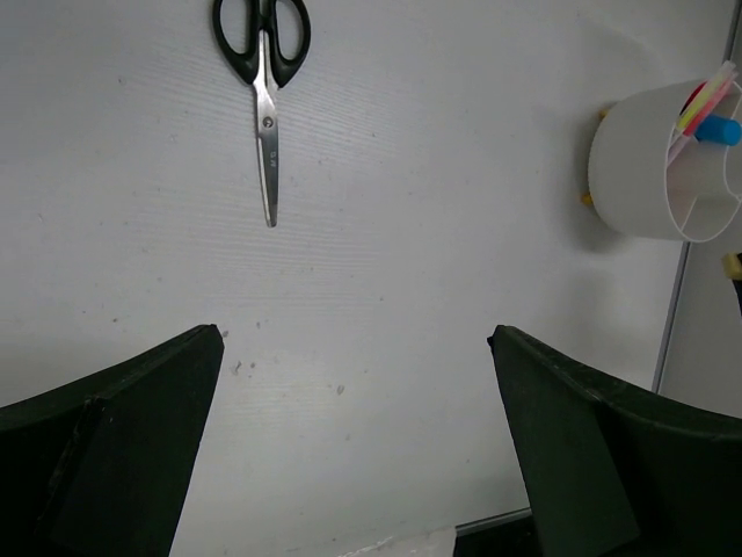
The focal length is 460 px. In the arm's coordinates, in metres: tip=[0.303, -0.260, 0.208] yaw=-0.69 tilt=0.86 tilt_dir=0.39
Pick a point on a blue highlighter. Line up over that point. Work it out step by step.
Blue highlighter: at (717, 130)
Where the gripper would land: (233, 270)
Offset right in the picture ≈ 0.374 m
Offset up in the picture ≈ 0.106 m
Picture right, in the arm's axes = (cos(yaw), sin(yaw)) = (cos(-0.69), sin(-0.69)) = (0.771, -0.637)
Picture up, in the arm's axes = (-sin(yaw), cos(yaw)) = (0.637, 0.771)
Move = offset right × picture right + offset up × picture up = 0.374 × (0.771, -0.637) + 0.106 × (0.637, 0.771) = (0.356, -0.157) m
New position = tip + move = (0.303, -0.260) + (0.356, -0.157) = (0.659, -0.417) m
Length of the move = √(0.356² + (-0.157)²) = 0.389 m
Lined up before the move (within 0.02 m)? 0.389 ≥ 0.02, so no
